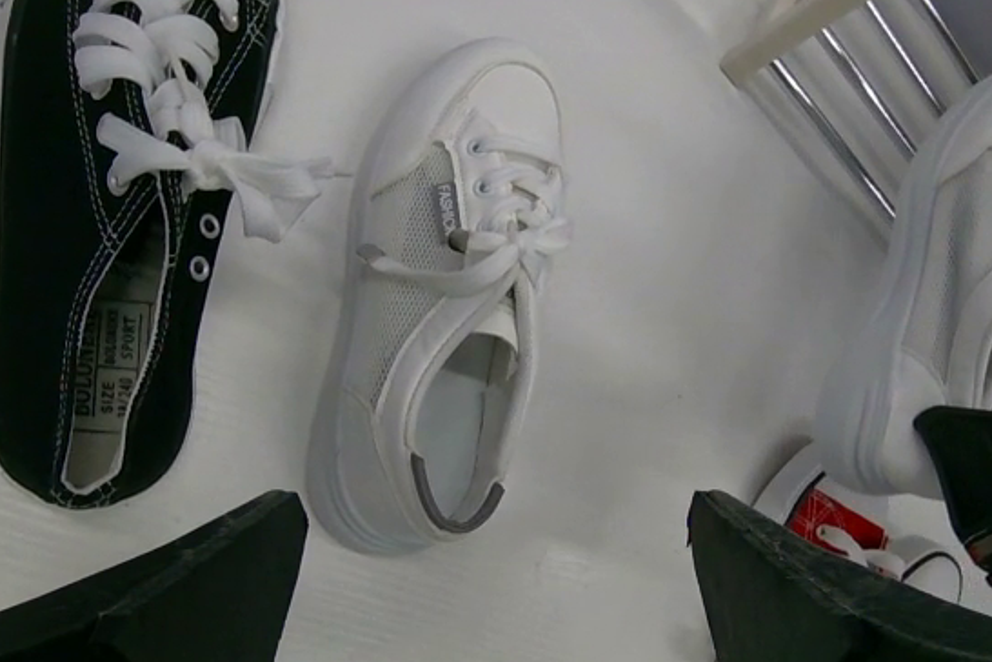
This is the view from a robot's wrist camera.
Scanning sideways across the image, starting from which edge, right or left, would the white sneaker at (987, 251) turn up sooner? right
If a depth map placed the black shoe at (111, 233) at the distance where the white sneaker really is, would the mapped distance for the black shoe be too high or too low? too high
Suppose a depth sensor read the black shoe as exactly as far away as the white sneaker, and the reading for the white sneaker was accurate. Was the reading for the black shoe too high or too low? too high
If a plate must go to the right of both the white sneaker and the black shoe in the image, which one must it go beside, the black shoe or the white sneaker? the white sneaker
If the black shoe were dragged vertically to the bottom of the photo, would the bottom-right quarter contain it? no
